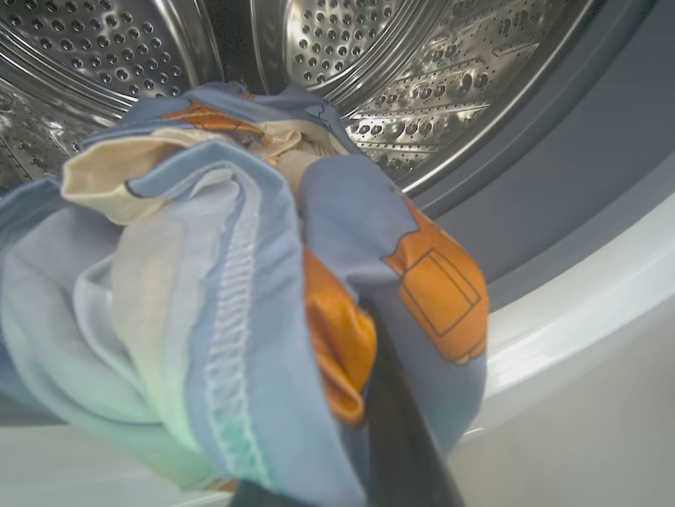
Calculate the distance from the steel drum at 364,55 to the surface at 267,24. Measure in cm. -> about 9.5 cm
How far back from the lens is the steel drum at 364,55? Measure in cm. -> about 33.1 cm
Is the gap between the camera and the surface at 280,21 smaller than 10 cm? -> no
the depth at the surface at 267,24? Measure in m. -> about 0.296 m
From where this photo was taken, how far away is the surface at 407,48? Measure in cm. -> about 32.6 cm
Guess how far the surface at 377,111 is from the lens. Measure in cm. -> about 35.6 cm
